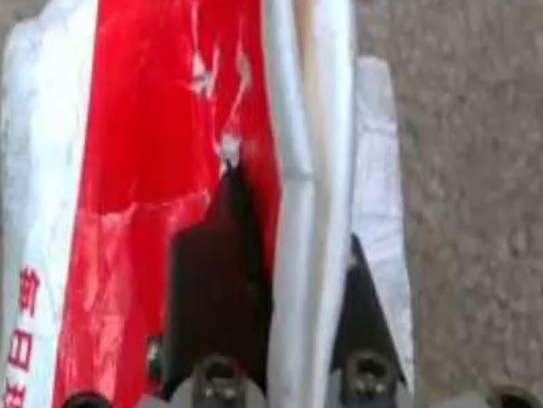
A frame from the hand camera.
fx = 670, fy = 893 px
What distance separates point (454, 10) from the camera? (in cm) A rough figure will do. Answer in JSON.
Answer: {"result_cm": 17}
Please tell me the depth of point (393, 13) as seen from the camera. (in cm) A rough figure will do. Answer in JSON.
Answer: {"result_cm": 17}
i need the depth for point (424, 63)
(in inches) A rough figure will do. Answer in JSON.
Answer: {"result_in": 7}
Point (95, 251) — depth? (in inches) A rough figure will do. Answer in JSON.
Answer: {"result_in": 5}
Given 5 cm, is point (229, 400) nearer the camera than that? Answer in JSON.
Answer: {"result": false}
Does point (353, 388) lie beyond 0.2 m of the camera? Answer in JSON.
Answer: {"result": false}
